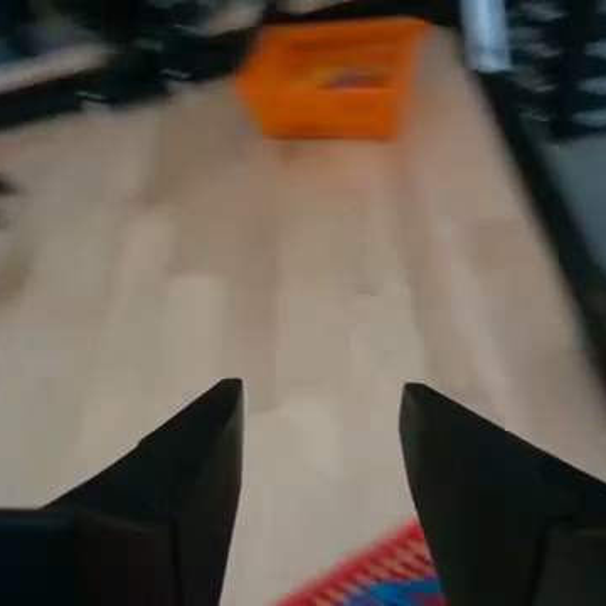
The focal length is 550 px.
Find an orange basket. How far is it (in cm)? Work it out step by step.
Pixel: (347, 101)
Edge pixels: (238, 77), (411, 77)
Apparent span = 411 − 238 = 173 px
Real span ≈ 15.5 cm
Distance = focal length × real span / apparent span = 550 × 15.5 / 173 = 49.3 cm
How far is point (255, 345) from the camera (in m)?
0.392
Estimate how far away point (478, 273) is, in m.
0.388
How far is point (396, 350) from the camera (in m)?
0.364
